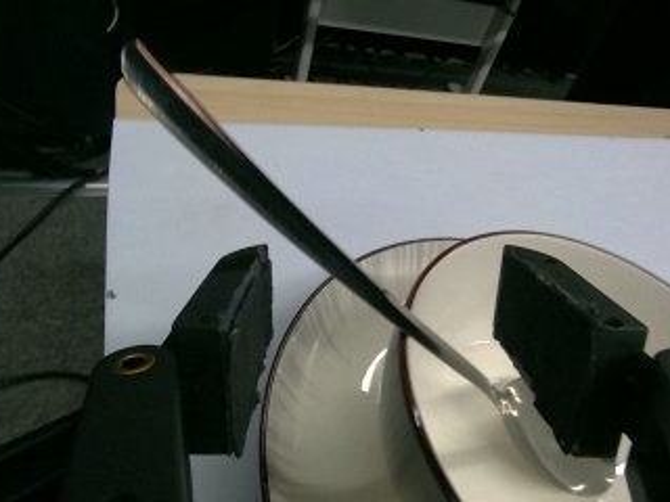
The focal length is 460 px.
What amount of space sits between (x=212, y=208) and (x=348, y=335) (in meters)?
0.11

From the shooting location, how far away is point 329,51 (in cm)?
192.7

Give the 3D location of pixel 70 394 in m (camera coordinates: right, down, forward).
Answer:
(-0.462, 0.251, 0.800)

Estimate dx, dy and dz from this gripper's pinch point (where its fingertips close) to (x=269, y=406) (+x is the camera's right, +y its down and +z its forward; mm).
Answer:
(-32, 39, 22)

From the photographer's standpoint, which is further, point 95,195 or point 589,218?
point 95,195

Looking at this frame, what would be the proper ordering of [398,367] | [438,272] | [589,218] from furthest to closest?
1. [589,218]
2. [438,272]
3. [398,367]

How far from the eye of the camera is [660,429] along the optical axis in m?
0.06

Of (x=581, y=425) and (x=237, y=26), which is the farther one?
(x=237, y=26)

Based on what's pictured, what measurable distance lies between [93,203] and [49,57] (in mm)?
345

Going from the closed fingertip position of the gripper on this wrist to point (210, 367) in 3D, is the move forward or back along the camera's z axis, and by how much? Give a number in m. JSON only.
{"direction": "back", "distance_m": 0.043}

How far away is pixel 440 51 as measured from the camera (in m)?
2.01

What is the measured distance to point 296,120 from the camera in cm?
34.0

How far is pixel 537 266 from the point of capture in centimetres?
8.9

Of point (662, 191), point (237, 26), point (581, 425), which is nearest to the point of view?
point (581, 425)

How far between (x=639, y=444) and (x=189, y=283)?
0.561 ft

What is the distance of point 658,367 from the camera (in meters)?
0.07

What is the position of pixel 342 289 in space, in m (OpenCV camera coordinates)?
(0.003, 0.015, 0.172)

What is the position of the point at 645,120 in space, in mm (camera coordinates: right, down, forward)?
(352, -148, 502)

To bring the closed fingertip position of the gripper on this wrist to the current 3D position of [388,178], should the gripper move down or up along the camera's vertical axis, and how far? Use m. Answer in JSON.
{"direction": "up", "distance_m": 0.052}

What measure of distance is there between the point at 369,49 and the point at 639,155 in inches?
70.12

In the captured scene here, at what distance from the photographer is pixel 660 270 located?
0.28m

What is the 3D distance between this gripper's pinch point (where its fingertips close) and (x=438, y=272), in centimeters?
2.5

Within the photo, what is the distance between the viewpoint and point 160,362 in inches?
2.61

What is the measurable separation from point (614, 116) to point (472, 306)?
46.1 centimetres

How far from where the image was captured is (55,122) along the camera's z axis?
1.14 meters

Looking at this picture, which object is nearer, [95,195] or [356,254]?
[356,254]

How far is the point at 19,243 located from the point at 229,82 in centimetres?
86.9
